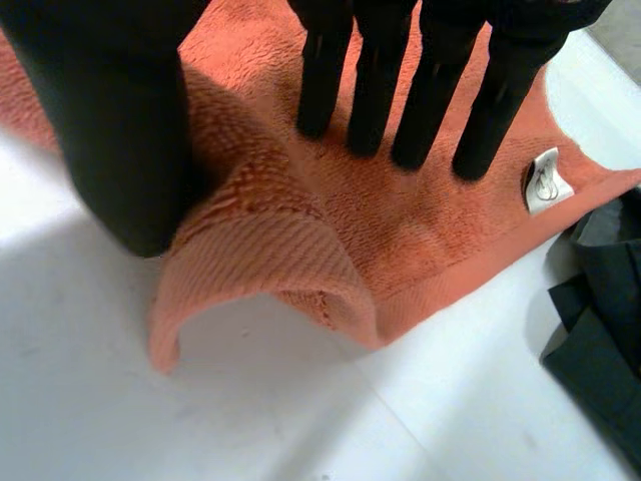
depth from camera for point (616, 224) 9.3 in
From the camera's point of view, is point (496, 462) or the little white label near (546, 182) farther away? The little white label near (546, 182)
Distance from camera: which is greater, point (63, 432) or point (429, 218)? Point (429, 218)
Give the depth of point (63, 354) relative to the camera. 4.2 in
Depth check: is point (34, 168) in front of point (547, 265) from the camera's point of view? Yes
